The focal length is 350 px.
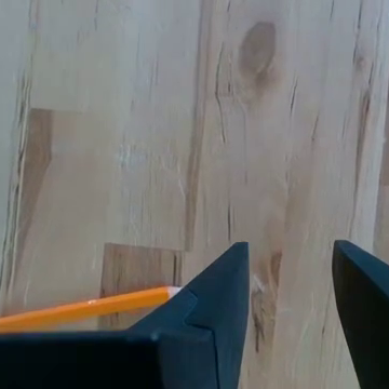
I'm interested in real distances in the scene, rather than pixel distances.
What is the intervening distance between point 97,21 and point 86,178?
0.260 feet

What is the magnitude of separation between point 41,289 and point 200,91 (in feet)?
0.42

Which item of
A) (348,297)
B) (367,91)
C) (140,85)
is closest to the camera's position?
(348,297)

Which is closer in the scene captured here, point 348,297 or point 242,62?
point 348,297

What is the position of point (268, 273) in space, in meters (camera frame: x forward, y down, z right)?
(0.169, 0.039, 0.037)

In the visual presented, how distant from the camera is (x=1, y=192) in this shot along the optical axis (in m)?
0.20

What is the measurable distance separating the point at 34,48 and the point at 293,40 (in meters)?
0.13

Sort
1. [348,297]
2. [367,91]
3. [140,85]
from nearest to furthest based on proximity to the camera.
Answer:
[348,297]
[367,91]
[140,85]

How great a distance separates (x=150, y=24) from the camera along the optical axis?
0.18 m

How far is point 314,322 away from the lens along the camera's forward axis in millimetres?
165

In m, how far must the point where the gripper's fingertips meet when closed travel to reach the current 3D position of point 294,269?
0.07

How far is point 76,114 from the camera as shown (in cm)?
18.8

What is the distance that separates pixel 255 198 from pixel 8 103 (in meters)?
0.13

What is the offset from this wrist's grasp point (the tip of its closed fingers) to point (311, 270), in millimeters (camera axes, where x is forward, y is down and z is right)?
(60, 18, 28)

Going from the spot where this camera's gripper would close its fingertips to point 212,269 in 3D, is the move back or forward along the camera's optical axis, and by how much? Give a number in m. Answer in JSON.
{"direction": "back", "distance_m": 0.021}

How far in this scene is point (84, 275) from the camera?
0.612 feet

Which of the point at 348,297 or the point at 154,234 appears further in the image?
the point at 154,234

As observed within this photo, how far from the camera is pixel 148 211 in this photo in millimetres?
181

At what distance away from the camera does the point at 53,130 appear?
0.19 meters

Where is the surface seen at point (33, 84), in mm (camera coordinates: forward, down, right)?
(192, -55, -79)

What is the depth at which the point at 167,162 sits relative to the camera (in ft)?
0.59

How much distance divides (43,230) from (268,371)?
132mm

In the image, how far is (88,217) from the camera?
18.6 centimetres

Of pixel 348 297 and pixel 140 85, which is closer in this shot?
pixel 348 297

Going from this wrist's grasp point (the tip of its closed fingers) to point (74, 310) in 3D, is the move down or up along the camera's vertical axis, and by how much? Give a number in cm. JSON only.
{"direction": "down", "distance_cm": 3.8}

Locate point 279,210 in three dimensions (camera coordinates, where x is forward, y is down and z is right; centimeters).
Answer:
(16.8, 0.8, 4.2)
